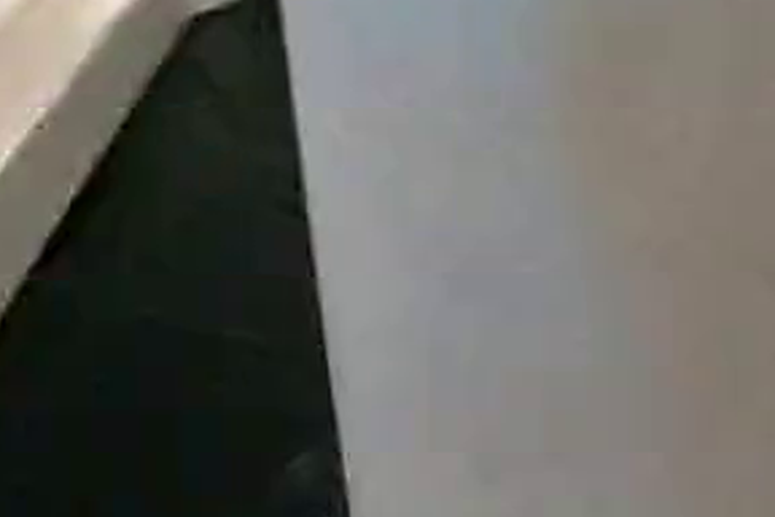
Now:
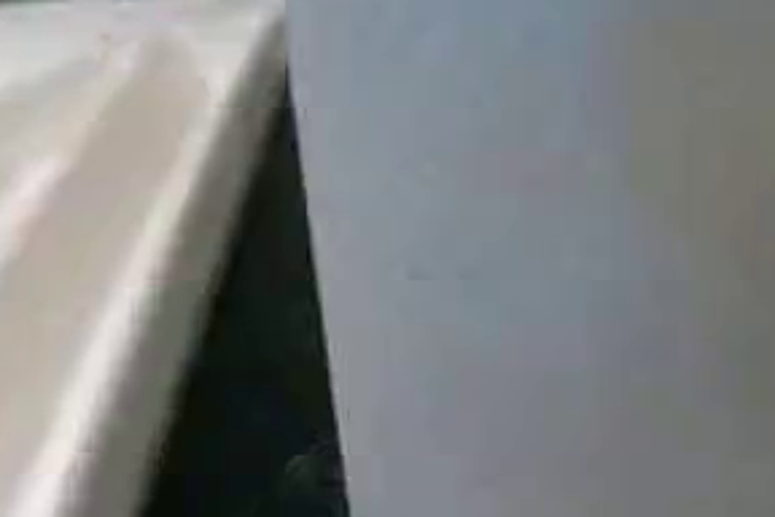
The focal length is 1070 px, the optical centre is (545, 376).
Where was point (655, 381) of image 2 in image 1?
out of view
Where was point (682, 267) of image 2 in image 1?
out of view
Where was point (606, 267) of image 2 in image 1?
out of view
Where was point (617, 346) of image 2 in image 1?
out of view
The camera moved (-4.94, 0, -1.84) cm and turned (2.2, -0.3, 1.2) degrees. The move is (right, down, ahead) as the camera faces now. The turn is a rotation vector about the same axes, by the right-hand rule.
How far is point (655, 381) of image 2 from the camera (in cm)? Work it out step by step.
In image 1: out of view, so can't triangulate
Depth by eye ≈ 5.0 cm
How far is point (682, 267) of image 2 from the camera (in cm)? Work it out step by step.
In image 1: out of view, so can't triangulate
Depth by eye ≈ 4.7 cm
